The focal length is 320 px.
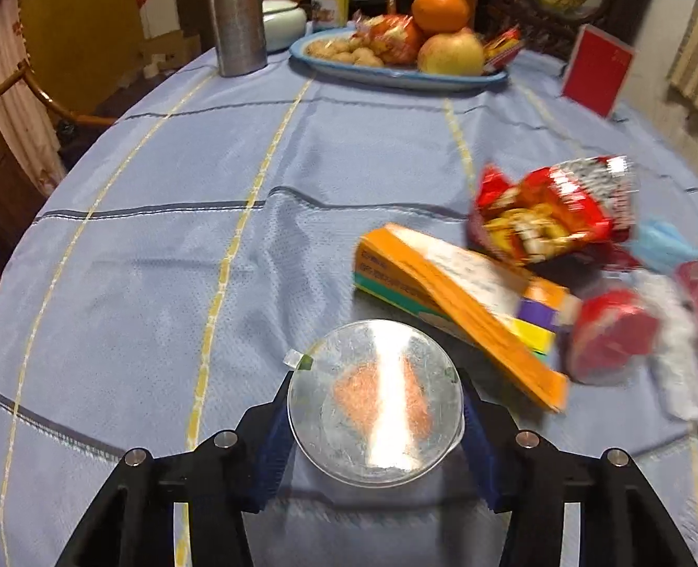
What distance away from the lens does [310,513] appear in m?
0.093

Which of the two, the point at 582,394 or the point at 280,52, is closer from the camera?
the point at 582,394

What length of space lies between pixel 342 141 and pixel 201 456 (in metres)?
0.216

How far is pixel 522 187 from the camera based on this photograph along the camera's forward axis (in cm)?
14.2

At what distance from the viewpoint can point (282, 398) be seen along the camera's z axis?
99 millimetres

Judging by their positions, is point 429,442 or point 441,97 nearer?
point 429,442

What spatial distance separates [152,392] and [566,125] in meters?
0.439

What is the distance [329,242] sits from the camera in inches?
6.43

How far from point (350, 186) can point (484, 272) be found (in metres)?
0.095

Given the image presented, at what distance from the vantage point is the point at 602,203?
0.113 meters

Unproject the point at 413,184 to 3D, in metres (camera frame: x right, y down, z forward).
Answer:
(0.039, -0.063, 0.193)

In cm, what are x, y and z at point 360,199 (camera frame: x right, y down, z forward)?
(0.6, -4.9, 18.3)

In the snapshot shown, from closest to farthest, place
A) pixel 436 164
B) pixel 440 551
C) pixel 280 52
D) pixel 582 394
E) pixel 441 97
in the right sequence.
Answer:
pixel 440 551, pixel 582 394, pixel 436 164, pixel 441 97, pixel 280 52

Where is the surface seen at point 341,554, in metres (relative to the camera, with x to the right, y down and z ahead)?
(-0.005, 0.096, 0.084)

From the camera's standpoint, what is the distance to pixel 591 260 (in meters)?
0.125

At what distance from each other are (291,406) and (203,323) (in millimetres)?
66

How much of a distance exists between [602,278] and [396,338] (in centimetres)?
14.6

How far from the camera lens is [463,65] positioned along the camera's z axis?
0.884 ft

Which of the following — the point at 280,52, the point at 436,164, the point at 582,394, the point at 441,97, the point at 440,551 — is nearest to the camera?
the point at 440,551

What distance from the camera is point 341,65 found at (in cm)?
27.5

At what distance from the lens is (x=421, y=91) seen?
0.287 metres

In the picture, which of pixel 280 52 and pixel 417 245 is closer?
pixel 417 245

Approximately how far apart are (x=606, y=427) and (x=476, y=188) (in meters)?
0.160
